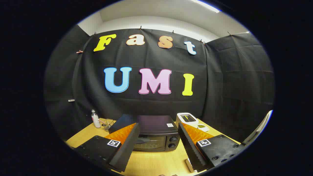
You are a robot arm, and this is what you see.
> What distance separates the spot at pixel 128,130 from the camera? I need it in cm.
11.3 centimetres
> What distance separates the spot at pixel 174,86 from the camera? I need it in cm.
89.6 centimetres
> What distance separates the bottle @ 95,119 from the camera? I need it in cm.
45.0 centimetres
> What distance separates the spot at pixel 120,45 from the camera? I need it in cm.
73.7 centimetres
